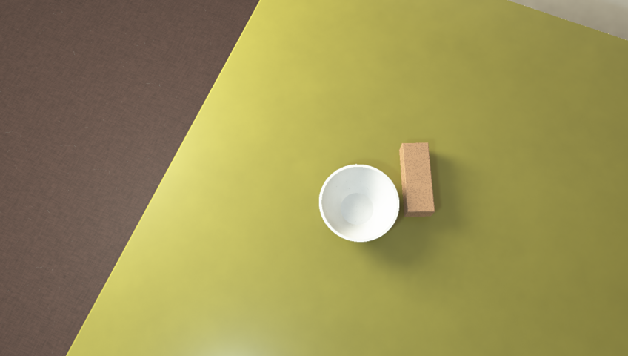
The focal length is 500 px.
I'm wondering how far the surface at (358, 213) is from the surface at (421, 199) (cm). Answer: 7.5
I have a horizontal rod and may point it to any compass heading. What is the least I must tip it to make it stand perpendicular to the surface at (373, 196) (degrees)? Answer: 47
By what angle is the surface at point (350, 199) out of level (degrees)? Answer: 1
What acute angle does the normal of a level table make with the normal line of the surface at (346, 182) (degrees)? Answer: 48
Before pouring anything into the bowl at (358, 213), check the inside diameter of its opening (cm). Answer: 8.7
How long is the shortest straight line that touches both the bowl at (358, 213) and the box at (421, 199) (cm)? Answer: 1.3
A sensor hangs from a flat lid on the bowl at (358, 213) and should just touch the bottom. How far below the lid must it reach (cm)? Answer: 2.9
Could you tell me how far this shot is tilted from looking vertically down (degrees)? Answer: 19
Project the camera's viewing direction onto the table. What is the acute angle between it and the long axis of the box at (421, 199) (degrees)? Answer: 1
